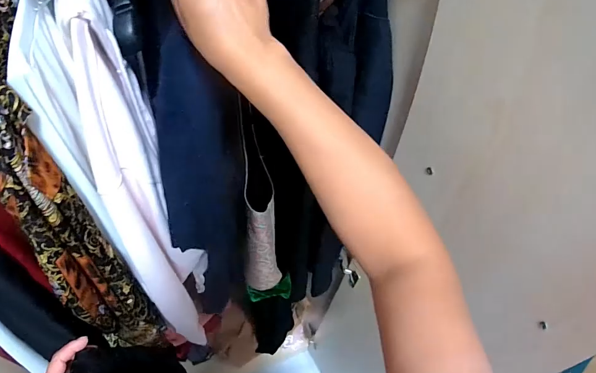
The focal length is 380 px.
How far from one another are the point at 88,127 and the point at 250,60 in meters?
0.190

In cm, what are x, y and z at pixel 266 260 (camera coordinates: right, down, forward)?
(-5.1, 12.1, 61.4)

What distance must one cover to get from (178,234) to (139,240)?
0.182ft

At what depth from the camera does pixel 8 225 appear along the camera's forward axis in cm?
36.4

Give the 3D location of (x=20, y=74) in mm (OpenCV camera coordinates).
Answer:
(-254, -114, 278)

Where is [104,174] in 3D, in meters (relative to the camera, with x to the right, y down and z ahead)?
(-0.214, -0.016, 0.385)

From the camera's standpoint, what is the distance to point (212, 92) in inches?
15.32

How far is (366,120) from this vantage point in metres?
0.556

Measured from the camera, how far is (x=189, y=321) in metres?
0.676

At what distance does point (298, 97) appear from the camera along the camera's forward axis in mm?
300

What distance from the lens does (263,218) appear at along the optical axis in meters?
0.530

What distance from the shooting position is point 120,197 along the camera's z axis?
1.371 feet

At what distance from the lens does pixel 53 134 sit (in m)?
0.340

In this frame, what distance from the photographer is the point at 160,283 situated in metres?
0.562
